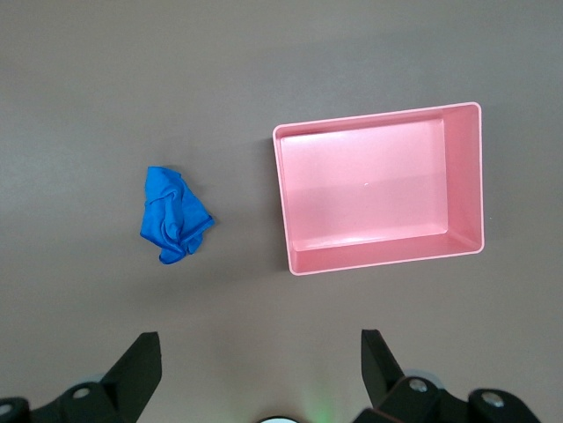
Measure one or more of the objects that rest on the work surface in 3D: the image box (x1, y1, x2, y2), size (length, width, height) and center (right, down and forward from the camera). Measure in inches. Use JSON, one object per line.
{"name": "blue cloth", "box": [141, 167, 215, 264], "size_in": [6.3, 4.5, 2.4], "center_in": [-7.8, 0.1, 23.6]}
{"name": "pink plastic bin", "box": [273, 103, 484, 275], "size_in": [12.8, 9.7, 2.8], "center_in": [6.4, -1.5, 23.1]}

